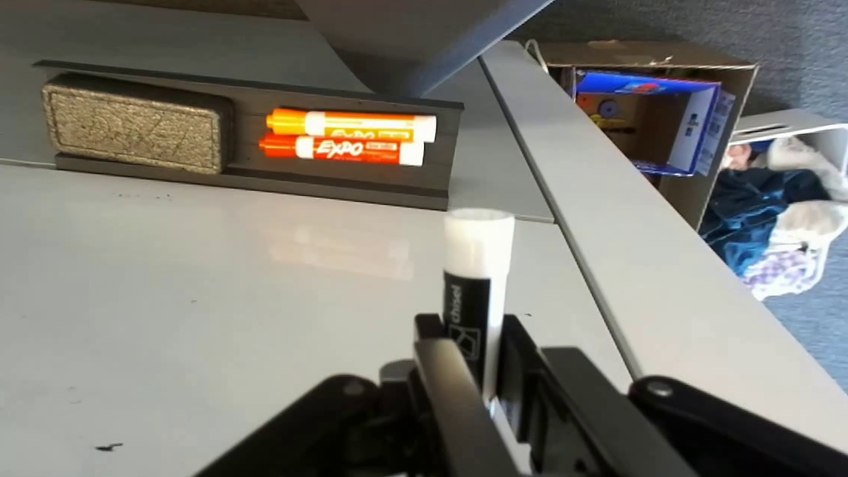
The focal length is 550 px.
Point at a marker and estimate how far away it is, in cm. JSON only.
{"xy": [477, 228], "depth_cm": 13.9}
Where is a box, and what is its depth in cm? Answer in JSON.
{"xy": [652, 59], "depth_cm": 101.7}
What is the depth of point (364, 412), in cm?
11.3
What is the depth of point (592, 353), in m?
0.293
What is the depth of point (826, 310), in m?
1.377
